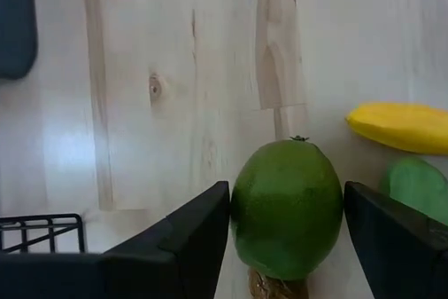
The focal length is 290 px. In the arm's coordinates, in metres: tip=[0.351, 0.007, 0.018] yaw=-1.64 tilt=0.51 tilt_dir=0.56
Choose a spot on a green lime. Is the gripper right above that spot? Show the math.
Green lime: pixel (287, 208)
Where the gripper would land: (288, 193)
Error right in the picture ≈ 0.002 m
Error up in the picture ≈ -0.004 m
Picture right, in the arm's axes = (cos(yaw), sin(yaw)) = (cos(-1.64), sin(-1.64)) = (-0.069, -0.998)
Picture up, in the arm's axes = (-sin(yaw), cos(yaw)) = (0.998, -0.069)
Move = error right × picture right + error up × picture up = 0.002 × (-0.069, -0.998) + (-0.004) × (0.998, -0.069) = (-0.004, -0.002) m
New position = tip + move = (0.351, 0.007) + (-0.004, -0.002) = (0.347, 0.005) m
Distance to move = √((-0.004)² + (-0.002)²) = 0.004 m
Lined up (within 0.02 m)? 0.004 < 0.02, so yes
